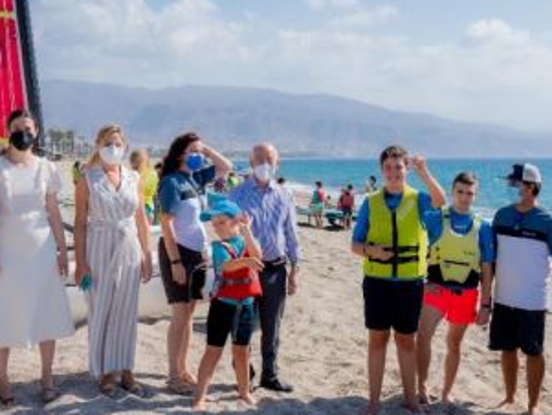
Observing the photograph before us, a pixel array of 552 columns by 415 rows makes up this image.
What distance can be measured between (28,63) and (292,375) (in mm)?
3761

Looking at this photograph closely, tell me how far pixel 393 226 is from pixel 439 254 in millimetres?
579

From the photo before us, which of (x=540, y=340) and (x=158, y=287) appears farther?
(x=158, y=287)

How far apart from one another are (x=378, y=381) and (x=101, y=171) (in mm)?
2432

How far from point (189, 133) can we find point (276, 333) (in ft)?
5.55

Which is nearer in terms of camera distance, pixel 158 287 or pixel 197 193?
pixel 197 193

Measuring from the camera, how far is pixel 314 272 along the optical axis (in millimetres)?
11749

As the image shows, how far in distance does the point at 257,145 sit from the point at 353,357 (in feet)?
8.41

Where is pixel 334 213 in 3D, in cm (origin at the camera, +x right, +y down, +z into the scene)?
(164, 19, 2083)

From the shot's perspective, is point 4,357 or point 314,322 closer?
point 4,357

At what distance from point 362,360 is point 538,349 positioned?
1.95m

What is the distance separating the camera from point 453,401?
18.6 ft

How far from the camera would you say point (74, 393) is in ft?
17.7

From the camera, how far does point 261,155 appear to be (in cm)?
558

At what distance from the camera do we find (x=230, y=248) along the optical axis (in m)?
5.16

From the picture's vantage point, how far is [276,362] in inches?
237

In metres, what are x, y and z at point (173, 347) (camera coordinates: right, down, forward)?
(-0.78, 1.07, 5.72)

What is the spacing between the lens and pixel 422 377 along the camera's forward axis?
18.3 ft

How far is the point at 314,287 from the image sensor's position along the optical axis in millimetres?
10371

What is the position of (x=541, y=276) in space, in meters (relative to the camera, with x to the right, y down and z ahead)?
(1.91, 0.49, 5.31)

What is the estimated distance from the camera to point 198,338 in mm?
7447
